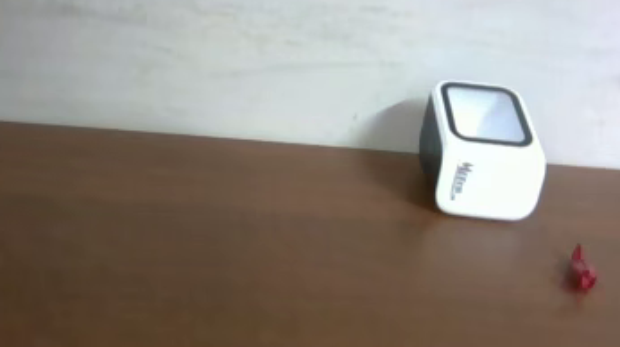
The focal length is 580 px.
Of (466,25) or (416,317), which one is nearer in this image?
(416,317)

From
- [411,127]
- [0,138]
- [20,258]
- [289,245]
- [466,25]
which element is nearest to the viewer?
[20,258]

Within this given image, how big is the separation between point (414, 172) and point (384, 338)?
0.27m

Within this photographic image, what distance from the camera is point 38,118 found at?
60.9 centimetres

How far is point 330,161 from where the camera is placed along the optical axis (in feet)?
2.00

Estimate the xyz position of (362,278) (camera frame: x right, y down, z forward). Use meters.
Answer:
(0.038, 0.078, 0.433)

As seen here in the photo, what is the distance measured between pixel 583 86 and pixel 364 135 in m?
0.23

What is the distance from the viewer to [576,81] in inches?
25.57

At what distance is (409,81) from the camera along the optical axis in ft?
2.07

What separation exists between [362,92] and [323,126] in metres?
0.06

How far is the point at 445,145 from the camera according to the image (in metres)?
0.53

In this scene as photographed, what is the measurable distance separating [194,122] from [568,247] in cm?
38.0

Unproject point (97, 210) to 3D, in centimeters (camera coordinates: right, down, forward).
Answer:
(-17.6, 3.0, 46.4)

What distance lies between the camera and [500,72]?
63.8 cm

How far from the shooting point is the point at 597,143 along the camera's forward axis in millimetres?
683

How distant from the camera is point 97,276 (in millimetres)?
386

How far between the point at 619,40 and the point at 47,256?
583 millimetres

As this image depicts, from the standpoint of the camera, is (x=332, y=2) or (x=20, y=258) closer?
(x=20, y=258)

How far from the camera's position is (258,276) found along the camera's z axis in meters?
0.41

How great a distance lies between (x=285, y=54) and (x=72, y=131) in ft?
0.78

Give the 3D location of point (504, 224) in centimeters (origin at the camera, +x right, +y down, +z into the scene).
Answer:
(17.1, 4.6, 54.1)

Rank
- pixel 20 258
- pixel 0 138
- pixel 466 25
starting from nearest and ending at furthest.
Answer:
pixel 20 258 < pixel 0 138 < pixel 466 25

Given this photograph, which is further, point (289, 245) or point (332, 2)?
point (332, 2)
